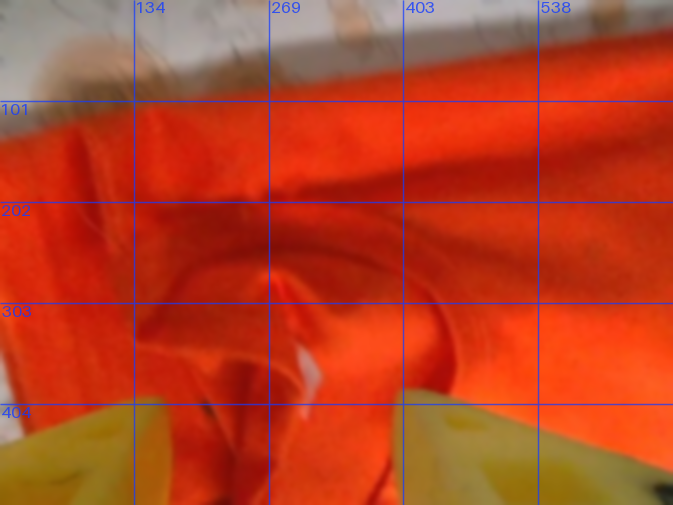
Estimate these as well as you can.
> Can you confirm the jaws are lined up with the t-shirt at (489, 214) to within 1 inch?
nope
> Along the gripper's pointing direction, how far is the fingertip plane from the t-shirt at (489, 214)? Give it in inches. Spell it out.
four inches
